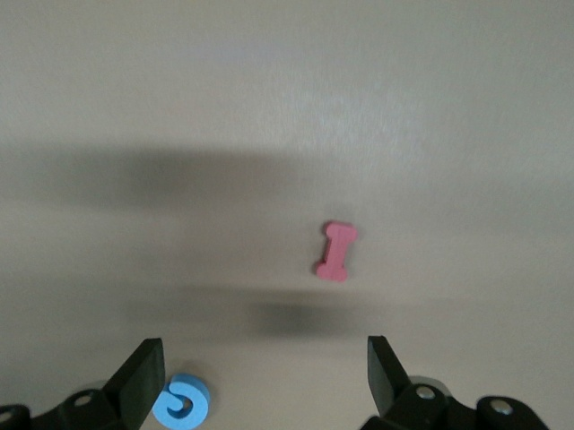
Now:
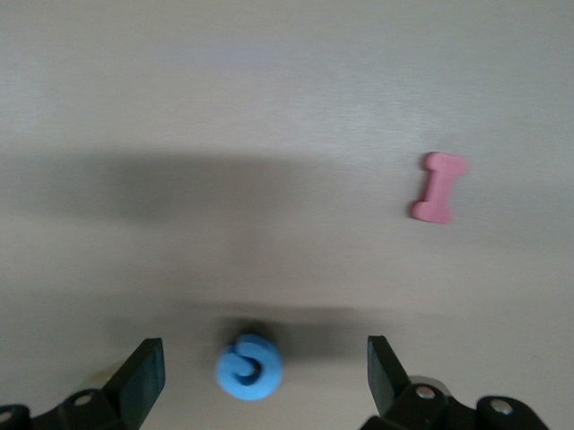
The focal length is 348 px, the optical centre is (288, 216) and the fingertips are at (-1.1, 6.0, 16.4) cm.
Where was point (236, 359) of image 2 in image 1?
[169, 396]
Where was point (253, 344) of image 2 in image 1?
[183, 383]
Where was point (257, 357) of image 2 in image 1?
[187, 395]
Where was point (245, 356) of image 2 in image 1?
[176, 393]
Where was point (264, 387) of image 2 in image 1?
[194, 419]
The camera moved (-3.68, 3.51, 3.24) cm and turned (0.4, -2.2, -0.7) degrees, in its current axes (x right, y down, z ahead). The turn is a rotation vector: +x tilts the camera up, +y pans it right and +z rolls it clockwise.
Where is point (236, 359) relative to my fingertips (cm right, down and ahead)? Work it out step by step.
Match in image 1: (169, 396)
Lens distortion: small
Corrected for the turn = (169, 396) rotated by (-0.4, 2.2, 0.7) degrees = (181, 395)
Disparity in x = 181 - 236 = -55 px
Pixels from centre = 181 - 288 = -107 px
Depth = (focal length * move right - pixels from centre * move ahead) / disparity = (348 * (-3.68) - (-107) * 3.24) / (-55) = (-1280.64 - (-346.68)) / (-55) = -933.96 / (-55) = 17.0 cm
Right of the camera = (x - centre x) * depth / focal length = (236 - 288) * 17.0 / 348 = -2.5 cm
Down from the camera = (y - centre y) * depth / focal length = (359 - 216) * 17.0 / 348 = 7.0 cm
From the fingertips = (right, down, depth) - fingertips = (-2.5, 7.0, 17.0) - (-1.1, 6.0, 16.4) = (-1.4, 1.0, 0.6) cm
Would closing now pinch that exact spot? maybe
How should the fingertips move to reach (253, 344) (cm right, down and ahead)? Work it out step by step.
Match in image 1: (183, 383)
Lens distortion: small
Corrected for the turn = (183, 383) rotated by (-0.4, 2.2, 0.7) degrees = (195, 383)
Disparity in x = 195 - 253 = -58 px
Pixels from centre = 195 - 288 = -93 px
Depth = (focal length * move right - pixels from centre * move ahead) / disparity = (348 * (-3.68) - (-93) * 3.24) / (-58) = (-1280.64 - (-301.32)) / (-58) = -979.32 / (-58) = 16.9 cm
Right of the camera = (x - centre x) * depth / focal length = (253 - 288) * 16.9 / 348 = -1.7 cm
Down from the camera = (y - centre y) * depth / focal length = (344 - 216) * 16.9 / 348 = 6.2 cm
From the fingertips = (right, down, depth) - fingertips = (-1.7, 6.2, 16.9) - (-1.1, 6.0, 16.4) = (-0.6, 0.2, 0.5) cm
Would closing now pinch that exact spot? yes
